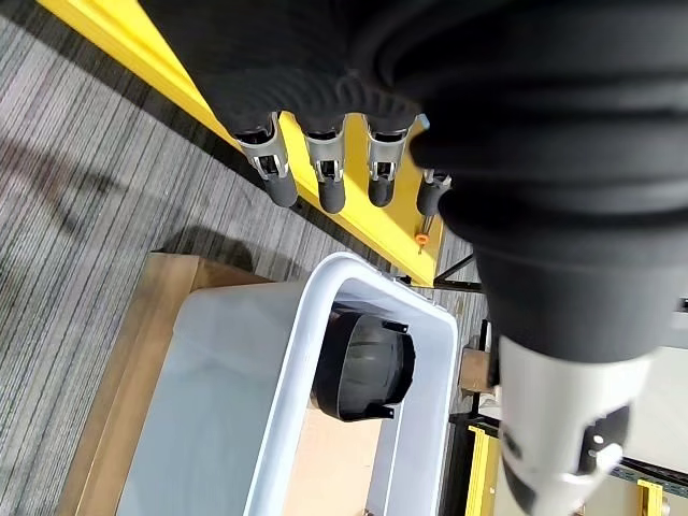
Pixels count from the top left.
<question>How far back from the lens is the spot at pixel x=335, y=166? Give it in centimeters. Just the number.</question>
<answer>16.0</answer>
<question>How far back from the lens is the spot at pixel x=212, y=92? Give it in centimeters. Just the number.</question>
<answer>8.3</answer>
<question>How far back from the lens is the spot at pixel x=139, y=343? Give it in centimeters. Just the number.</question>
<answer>49.3</answer>
